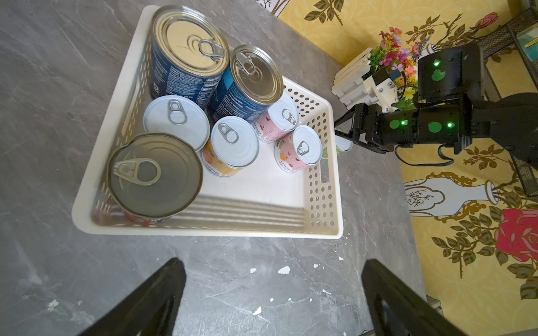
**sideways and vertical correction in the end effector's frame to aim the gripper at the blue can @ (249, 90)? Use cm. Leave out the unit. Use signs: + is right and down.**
(-2.7, -5.6)

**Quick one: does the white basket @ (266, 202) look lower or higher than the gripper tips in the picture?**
higher

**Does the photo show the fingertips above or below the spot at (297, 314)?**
above

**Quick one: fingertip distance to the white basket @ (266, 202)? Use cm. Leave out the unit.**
25.4

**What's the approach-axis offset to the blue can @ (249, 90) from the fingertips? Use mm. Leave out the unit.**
202

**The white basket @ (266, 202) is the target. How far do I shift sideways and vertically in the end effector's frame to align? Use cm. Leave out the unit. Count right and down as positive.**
(-0.7, 13.0)

